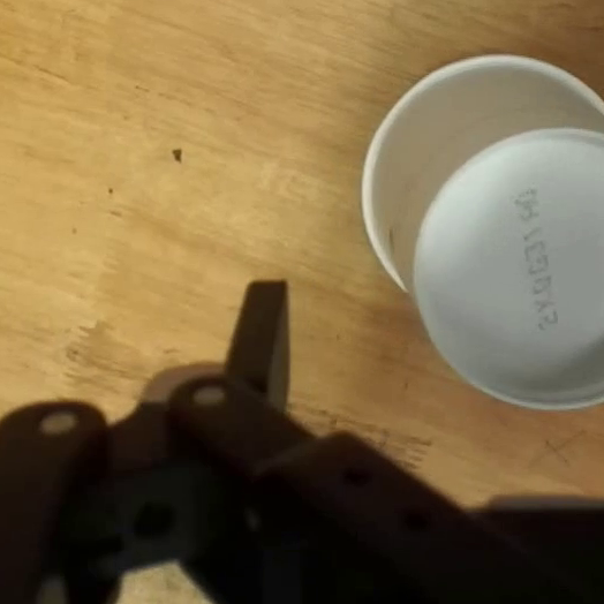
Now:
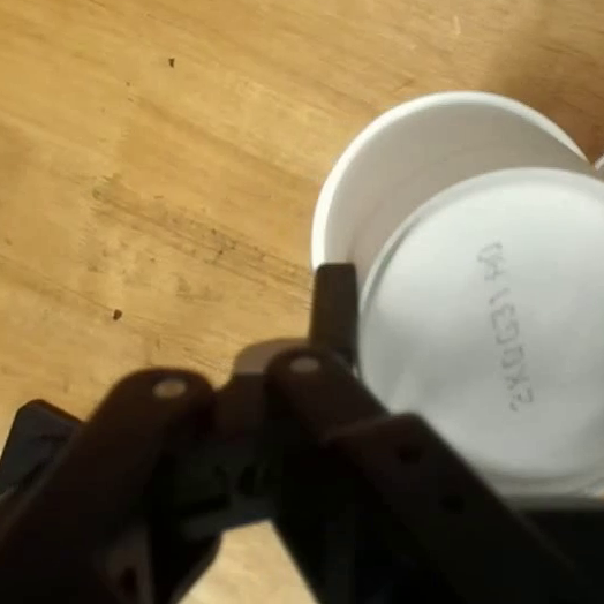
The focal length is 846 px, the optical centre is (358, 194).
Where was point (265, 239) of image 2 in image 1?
[335, 397]
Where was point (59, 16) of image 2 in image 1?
out of view
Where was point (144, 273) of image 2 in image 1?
hidden
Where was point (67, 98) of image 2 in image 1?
[14, 217]
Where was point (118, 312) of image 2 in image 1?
hidden
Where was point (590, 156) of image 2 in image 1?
out of view
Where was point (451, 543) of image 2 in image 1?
on the gripper
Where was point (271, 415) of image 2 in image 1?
on the gripper
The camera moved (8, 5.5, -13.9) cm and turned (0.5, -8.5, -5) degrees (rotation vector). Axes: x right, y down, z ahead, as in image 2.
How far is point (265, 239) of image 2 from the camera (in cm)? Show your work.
Same point in image 1: (335, 397)
Lens distortion: small
With the camera's turn undone = (335, 397) rotated by (-0.5, 8.5, 5) degrees = (443, 409)
Parallax in x = 443 - 265 = 178 px
Pixels from centre = 443 - 358 = 85 px
Depth = (focal length · move right - pixels from centre · move ahead) / parallax = (846 · 8 - 85 · (-13.9)) / 178 = (6768 - (-1181.5)) / 178 = 7949.5 / 178 = 44.7 cm
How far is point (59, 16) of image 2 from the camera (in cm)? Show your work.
Same point in image 1: out of view, so can't triangulate
Estimated depth ≈ 45.4 cm
